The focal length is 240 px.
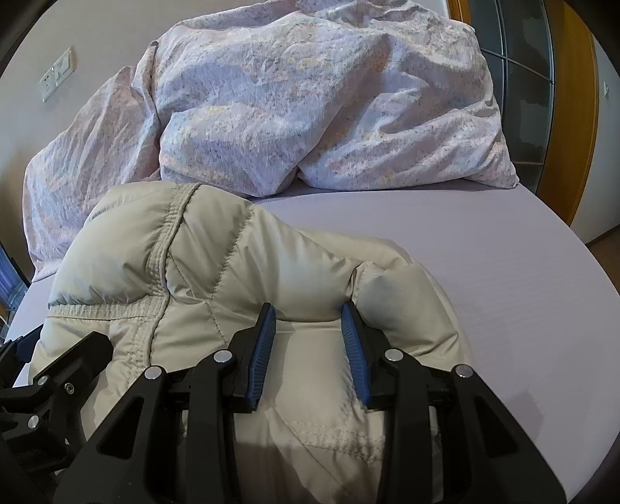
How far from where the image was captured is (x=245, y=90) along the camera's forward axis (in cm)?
24.3

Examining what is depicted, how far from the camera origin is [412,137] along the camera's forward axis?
0.253 meters

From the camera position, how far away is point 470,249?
20.1 cm

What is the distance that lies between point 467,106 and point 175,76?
43.8 centimetres

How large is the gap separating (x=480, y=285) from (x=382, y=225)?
4.70 inches

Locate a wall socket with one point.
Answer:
[58, 74]

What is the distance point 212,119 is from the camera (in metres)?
0.258

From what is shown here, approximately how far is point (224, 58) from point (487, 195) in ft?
1.330

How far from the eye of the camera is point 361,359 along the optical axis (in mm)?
75

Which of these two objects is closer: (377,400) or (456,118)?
(377,400)

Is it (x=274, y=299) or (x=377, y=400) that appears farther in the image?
(x=274, y=299)

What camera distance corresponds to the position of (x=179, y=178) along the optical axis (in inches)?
10.95

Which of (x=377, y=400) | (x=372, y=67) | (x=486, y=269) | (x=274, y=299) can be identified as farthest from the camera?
(x=372, y=67)

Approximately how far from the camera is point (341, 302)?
11.2 centimetres

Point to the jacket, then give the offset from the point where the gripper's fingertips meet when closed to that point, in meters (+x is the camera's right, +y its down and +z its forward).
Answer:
(217, 248), offset (-0.046, -0.038, -0.017)

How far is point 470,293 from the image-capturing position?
0.539 ft

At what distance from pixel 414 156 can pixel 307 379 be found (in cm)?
28.1

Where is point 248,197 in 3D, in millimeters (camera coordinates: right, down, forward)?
(-85, -76, 324)

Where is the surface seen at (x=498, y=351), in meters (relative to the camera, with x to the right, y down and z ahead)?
(0.137, 0.073, 0.121)
